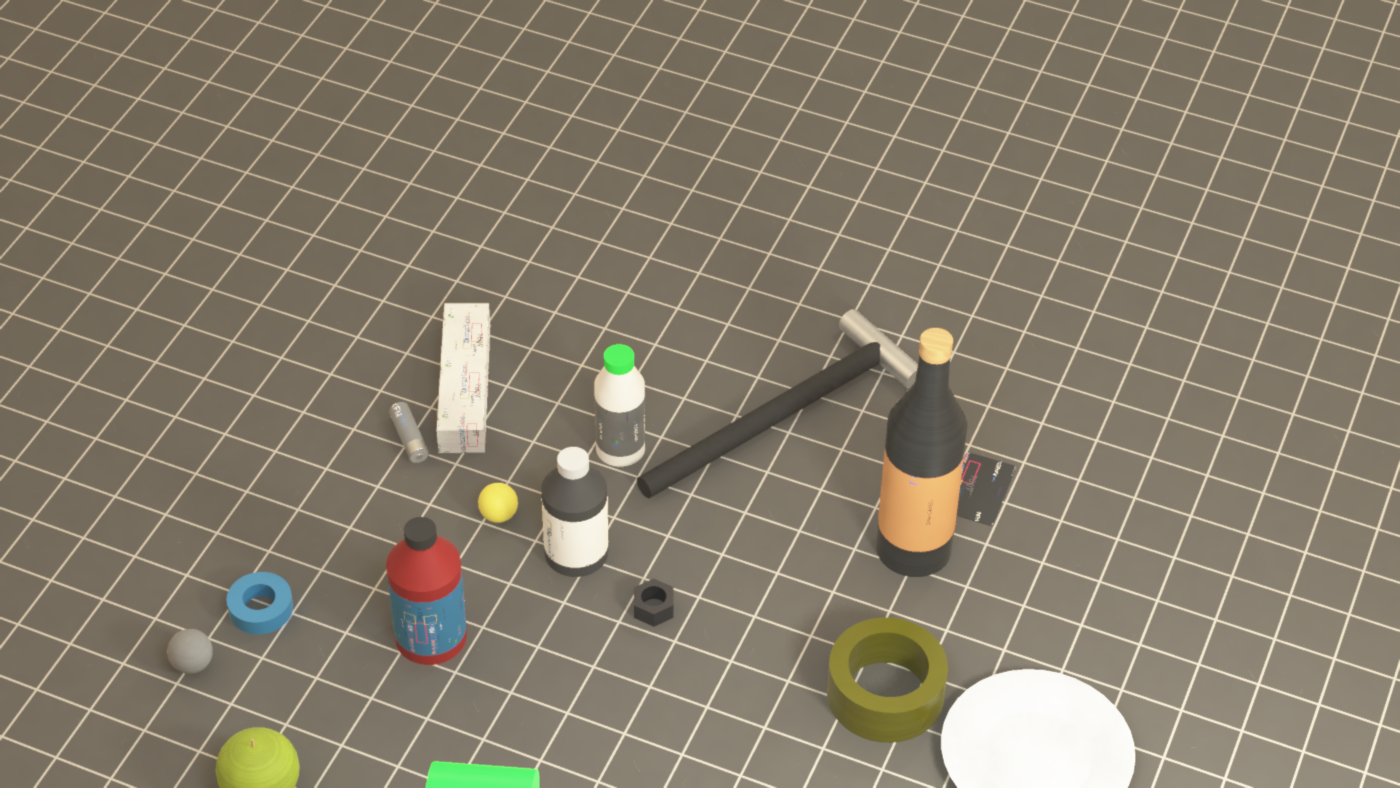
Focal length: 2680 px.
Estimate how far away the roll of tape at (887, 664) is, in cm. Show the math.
True span ≈ 12.2 cm
Edges: (881, 742), (892, 618)
Span in the image = √((892 - 881)² + (742 - 618)²) = 124 px
Distance from the camera = focal length × true span / span in the image = 2680 × 12.2 / 124 = 263.7 cm
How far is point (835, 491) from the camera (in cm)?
273.3
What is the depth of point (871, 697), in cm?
249.9
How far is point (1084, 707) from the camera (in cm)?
253.9
